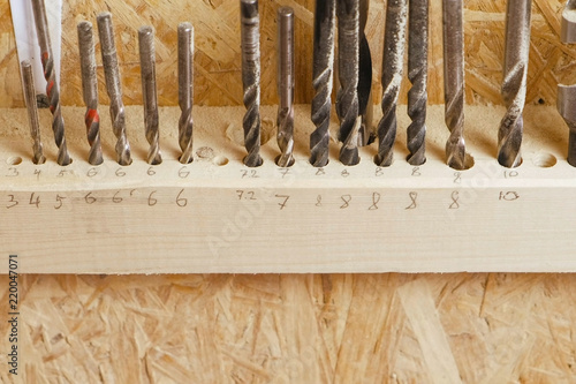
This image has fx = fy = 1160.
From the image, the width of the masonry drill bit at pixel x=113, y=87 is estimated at 6mm.
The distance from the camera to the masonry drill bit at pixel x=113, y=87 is 515mm.
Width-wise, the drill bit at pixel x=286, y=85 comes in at 7mm.
